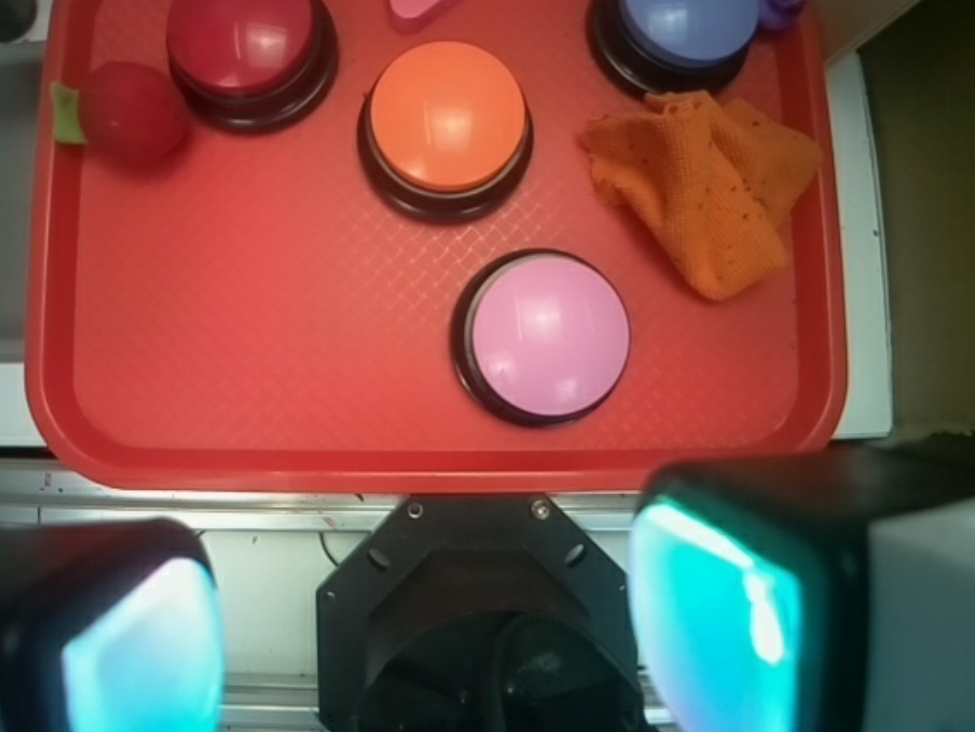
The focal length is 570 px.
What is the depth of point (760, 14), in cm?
28.1
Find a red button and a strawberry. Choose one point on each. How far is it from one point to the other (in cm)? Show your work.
Red button: at (249, 28), depth ≈ 25.8 cm
Strawberry: at (132, 111), depth ≈ 25.1 cm
Difference across the image ≈ 6.6 cm
Depth difference = 25.8 - 25.1 = 0.7 cm
Total distance = √(difference across the image² + depth difference²) = √(6.6² + 0.7²) = 6.6 cm
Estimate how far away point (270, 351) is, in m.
0.281
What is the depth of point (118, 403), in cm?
27.9
